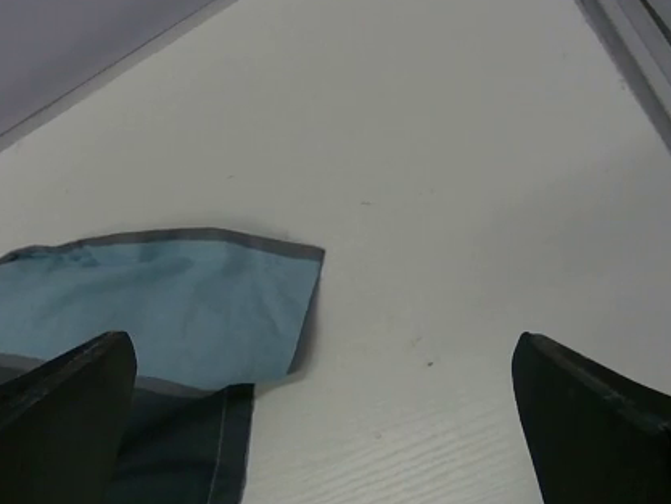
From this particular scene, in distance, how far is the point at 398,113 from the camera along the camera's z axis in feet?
1.475

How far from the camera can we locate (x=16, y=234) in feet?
1.896

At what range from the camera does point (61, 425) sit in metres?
0.109

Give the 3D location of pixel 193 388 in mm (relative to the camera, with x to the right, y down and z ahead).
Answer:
(-89, 86, 396)

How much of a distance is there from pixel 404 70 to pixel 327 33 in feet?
0.268

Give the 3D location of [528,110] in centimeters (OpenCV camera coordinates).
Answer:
(12.4, -9.1, 41.0)

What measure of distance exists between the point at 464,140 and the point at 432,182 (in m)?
0.035

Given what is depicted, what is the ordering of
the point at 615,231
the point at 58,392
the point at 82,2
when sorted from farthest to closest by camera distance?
the point at 82,2, the point at 615,231, the point at 58,392

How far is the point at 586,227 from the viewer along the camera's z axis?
14.61 inches

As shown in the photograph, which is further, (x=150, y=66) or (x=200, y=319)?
(x=150, y=66)

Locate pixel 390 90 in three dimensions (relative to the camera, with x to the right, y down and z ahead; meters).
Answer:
(0.039, -0.116, 0.460)

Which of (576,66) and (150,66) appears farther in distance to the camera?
(150,66)

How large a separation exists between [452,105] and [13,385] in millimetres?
376

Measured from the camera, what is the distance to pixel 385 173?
1.438 feet

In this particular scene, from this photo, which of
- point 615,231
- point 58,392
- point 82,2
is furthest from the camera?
point 82,2

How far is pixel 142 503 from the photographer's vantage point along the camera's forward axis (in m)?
0.391

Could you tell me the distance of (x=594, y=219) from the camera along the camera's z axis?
37.0 cm

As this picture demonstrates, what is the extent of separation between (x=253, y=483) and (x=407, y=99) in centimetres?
28.0

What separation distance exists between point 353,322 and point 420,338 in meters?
0.047

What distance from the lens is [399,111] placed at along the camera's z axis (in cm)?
45.0

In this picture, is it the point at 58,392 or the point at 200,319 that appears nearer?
the point at 58,392

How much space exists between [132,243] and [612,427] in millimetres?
389

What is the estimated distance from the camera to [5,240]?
1.909 feet
